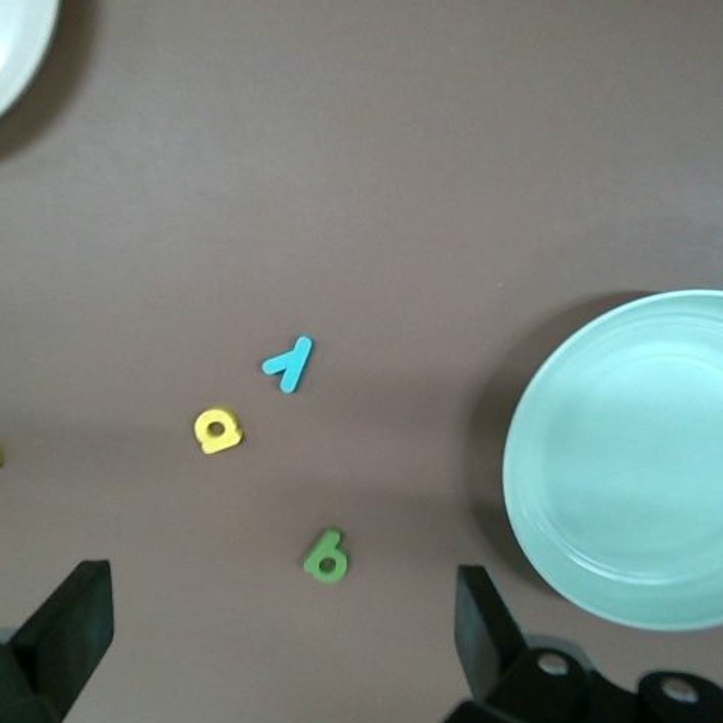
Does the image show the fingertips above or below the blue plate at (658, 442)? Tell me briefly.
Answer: In the image, the fingertips are below the blue plate at (658, 442).
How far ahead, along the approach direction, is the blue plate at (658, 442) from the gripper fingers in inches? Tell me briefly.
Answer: 7.0 in forward.
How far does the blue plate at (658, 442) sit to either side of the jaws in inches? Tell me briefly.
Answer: Looks like 8.2 in to the right.
